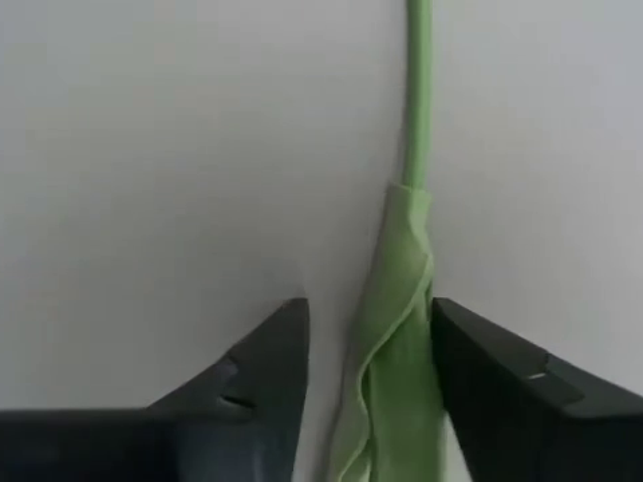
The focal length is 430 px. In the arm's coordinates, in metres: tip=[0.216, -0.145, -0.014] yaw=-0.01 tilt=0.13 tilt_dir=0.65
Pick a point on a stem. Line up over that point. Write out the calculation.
Stem: pixel (390, 351)
Spot straight below the gripper: (361, 299)
Offset right in the image ~ 0.007 m
Offset up in the image ~ -0.012 m
Image right, in the arm's axes = (cos(yaw), sin(yaw)) = (cos(-0.01), sin(-0.01)) = (1.000, -0.010)
Image up, in the arm's axes = (-sin(yaw), cos(yaw)) = (0.010, 1.000)
Move = offset right * image right + offset up * image up = 0.007 * (1.000, -0.010) + (-0.012) * (0.010, 1.000) = (0.007, -0.012) m
Target = tip + move = (0.216, -0.145) + (0.007, -0.012) = (0.223, -0.157) m
Distance to move = sqrt(0.007**2 + (-0.012)**2) = 0.014 m
Lined up already (within 0.02 m)? 0.014 < 0.02, so yes
